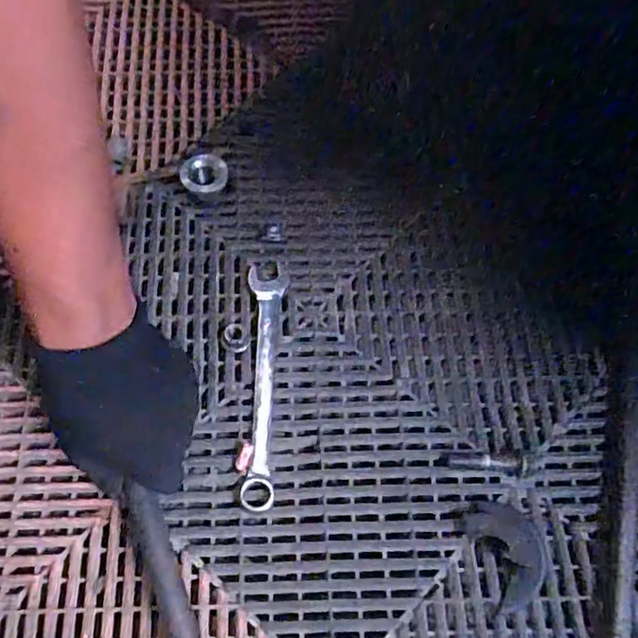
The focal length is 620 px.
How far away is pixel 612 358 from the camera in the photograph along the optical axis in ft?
1.699

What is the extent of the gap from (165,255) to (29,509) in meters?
0.234

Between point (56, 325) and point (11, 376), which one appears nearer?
point (56, 325)

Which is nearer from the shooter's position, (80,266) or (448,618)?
(80,266)

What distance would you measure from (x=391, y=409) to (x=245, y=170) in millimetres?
258

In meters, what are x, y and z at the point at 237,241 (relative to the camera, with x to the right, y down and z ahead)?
(-0.072, -0.066, 0.538)

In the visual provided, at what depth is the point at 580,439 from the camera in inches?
18.96

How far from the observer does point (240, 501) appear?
0.438 meters

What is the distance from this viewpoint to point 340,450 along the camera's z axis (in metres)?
0.461

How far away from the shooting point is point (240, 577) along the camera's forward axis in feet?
1.358

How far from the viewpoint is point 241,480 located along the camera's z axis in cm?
44.4

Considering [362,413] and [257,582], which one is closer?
[257,582]

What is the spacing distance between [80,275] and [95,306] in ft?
0.063

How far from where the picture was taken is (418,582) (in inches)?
16.60

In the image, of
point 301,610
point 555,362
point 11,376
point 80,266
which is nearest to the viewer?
point 80,266

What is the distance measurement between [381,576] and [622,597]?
15.9cm

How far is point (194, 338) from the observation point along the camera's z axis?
49.9 centimetres

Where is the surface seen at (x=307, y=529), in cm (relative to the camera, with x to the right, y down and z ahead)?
(-0.9, 15.2, 43.3)

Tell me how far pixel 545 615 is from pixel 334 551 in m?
0.147

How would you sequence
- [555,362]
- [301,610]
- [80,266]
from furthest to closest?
[555,362], [301,610], [80,266]

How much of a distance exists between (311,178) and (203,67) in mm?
181

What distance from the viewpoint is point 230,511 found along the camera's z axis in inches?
17.11

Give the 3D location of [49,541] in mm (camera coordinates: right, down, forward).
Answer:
(-193, 159, 414)
